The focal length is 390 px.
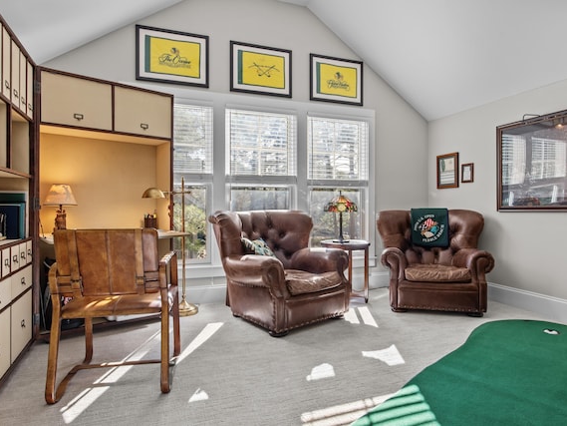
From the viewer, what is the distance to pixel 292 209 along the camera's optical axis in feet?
15.5

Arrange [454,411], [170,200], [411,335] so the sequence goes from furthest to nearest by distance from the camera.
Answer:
[170,200] → [411,335] → [454,411]

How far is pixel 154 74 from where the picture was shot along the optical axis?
4042 mm

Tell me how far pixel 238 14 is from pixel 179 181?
1.98 metres

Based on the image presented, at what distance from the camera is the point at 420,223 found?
436 centimetres

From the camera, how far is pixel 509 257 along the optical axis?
164 inches

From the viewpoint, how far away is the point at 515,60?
3.72m

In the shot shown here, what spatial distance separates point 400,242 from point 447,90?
1.92m

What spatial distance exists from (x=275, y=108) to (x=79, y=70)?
6.62 ft

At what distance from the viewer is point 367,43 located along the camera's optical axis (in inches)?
185

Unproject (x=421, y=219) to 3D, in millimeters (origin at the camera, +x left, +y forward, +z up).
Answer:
(-1560, 4365, -79)

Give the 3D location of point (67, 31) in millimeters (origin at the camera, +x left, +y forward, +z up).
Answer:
(1825, 3329, 1533)

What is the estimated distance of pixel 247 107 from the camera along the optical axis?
14.5ft

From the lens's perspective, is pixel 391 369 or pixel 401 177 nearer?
pixel 391 369

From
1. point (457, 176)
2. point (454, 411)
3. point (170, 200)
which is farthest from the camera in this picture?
point (457, 176)

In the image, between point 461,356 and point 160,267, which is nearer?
point 160,267

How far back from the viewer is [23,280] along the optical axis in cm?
267

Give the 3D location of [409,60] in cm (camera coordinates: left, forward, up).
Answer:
(-148, 455, 180)

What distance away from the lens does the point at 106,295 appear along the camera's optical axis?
6.98ft

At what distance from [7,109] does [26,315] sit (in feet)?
4.59

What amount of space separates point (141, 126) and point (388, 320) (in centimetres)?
284

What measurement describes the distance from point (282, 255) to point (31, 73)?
8.45 ft

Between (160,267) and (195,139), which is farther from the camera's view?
(195,139)
